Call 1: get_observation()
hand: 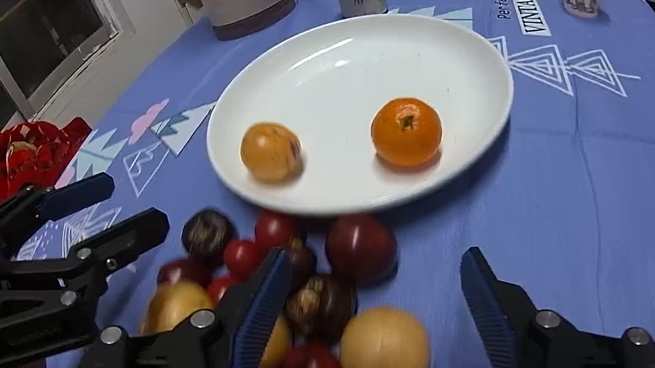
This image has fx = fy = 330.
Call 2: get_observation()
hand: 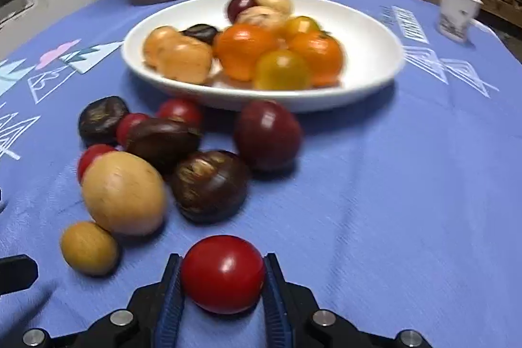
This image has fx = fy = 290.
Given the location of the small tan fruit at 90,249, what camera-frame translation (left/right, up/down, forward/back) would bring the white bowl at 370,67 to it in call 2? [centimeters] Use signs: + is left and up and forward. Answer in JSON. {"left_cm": 19.2, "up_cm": -13.6, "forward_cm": -9.8}
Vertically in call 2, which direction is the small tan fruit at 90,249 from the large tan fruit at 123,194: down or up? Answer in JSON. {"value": "down"}
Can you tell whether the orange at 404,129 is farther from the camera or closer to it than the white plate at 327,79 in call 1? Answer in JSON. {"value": "closer"}
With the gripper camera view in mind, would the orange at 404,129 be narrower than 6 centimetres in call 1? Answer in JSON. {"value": true}
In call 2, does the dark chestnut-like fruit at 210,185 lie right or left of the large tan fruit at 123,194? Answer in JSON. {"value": "right"}
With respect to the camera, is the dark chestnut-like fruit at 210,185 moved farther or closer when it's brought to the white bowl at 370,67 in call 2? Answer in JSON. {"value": "farther"}
